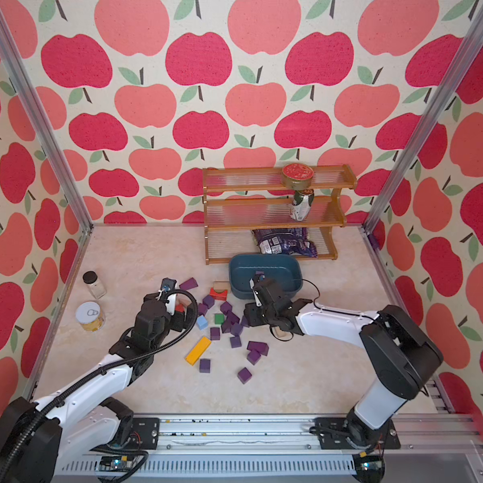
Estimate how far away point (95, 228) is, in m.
1.236
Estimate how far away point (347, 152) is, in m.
1.027
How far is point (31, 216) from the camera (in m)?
0.891
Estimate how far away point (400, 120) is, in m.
0.932
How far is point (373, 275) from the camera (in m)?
1.082
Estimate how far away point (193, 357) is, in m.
0.880
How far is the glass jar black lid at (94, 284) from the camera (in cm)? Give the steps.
Actual span ≈ 10.7 cm
Endpoints: (86, 270), (101, 297)
Span in the image = √((101 - 86)² + (297 - 270)²) = 31 px
Focal length ≈ 290 px
Distance from the camera = focal length · actual span / span in the image = 290 · 10.7 / 31 = 100.1 cm
